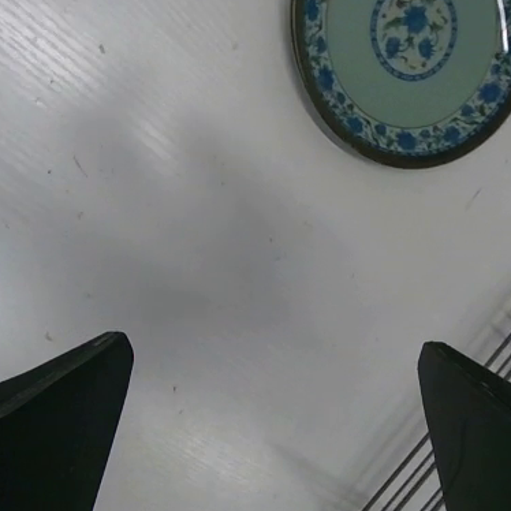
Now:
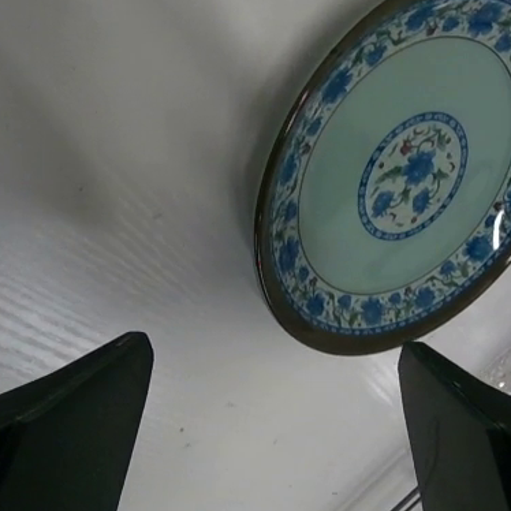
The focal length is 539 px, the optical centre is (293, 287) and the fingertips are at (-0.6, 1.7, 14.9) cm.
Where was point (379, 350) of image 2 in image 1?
[417, 167]
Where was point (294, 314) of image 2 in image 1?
[337, 123]
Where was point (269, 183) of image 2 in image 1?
[299, 13]
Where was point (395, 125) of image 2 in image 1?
out of view
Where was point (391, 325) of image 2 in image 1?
[424, 152]
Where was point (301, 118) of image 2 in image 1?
out of view
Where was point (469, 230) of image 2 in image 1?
[478, 78]
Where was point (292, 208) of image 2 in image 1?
[322, 43]
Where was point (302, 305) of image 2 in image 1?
[343, 119]
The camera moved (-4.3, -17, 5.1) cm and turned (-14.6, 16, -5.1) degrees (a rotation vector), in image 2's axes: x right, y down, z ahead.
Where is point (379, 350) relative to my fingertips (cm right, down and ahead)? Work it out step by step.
In image 1: (417, 167)
Lens distortion: small
Without the rotation = (417, 167) rotated by (14.6, -16, 5.1) degrees = (285, 22)
Parallax in y = 22 - 350 = -328 px
Pixels from centre = 22 - 287 = -265 px
Depth = (focal length × move down - pixels from centre × move ahead) / parallax = (539 × (-17) - (-265) × 5.1) / (-328) = (-9163 - (-1351.5)) / (-328) = -7811.5 / (-328) = 23.8 cm
Right of the camera = (x - centre x) × depth / focal length = (379 - 293) × 23.8 / 539 = 3.8 cm
Down from the camera = (y - centre y) × depth / focal length = (350 - 287) × 23.8 / 539 = 2.8 cm
From the fingertips = (right, down, depth) - fingertips = (3.8, 2.8, 23.8) - (-0.6, 1.7, 14.9) = (4.4, 1.1, 8.9) cm
Between the fingers? no
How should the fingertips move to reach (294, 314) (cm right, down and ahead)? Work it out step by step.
In image 1: (337, 123)
Lens distortion: small
Without the rotation = (337, 123) rotated by (14.6, -16, 5.1) degrees = (204, -50)
Parallax in y = -50 - 314 = -364 px
Pixels from centre = -50 - 287 = -337 px
Depth = (focal length × move down - pixels from centre × move ahead) / parallax = (539 × (-17) - (-337) × 5.1) / (-364) = (-9163 - (-1718.7)) / (-364) = -7444.3 / (-364) = 20.5 cm
Right of the camera = (x - centre x) × depth / focal length = (294 - 293) × 20.5 / 539 = 0.0 cm
Down from the camera = (y - centre y) × depth / focal length = (314 - 287) × 20.5 / 539 = 1.0 cm
From the fingertips = (right, down, depth) - fingertips = (0.0, 1.0, 20.5) - (-0.6, 1.7, 14.9) = (0.6, -0.7, 5.6) cm
Between the fingers? no
